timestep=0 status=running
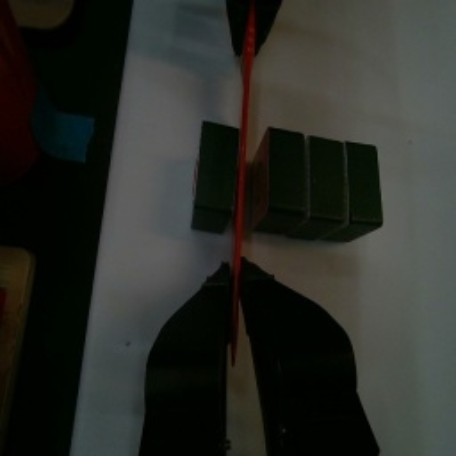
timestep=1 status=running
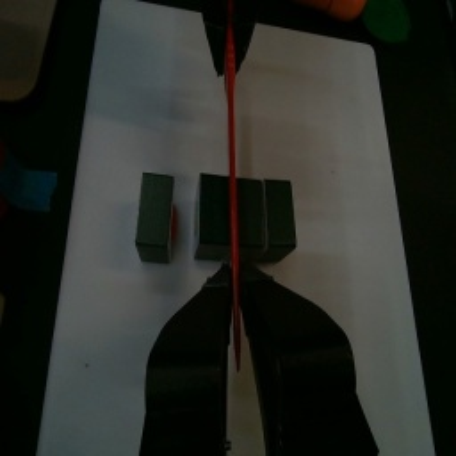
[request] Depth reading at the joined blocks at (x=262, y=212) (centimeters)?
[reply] 18 centimetres
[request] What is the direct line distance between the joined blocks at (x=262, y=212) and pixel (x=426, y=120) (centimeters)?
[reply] 20 centimetres
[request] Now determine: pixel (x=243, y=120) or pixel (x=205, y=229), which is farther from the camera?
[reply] pixel (x=243, y=120)
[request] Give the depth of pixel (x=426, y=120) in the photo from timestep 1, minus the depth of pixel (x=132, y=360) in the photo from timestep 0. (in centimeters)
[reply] 12 centimetres
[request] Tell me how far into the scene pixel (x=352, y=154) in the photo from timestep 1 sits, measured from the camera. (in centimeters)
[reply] 24 centimetres
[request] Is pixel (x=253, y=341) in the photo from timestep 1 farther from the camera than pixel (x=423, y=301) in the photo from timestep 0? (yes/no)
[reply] no
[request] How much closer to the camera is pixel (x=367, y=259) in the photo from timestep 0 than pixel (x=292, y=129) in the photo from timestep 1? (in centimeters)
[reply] 6 centimetres
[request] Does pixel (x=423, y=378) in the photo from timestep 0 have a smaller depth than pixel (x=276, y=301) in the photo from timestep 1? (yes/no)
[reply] no
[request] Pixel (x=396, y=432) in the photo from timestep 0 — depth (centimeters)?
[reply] 15 centimetres
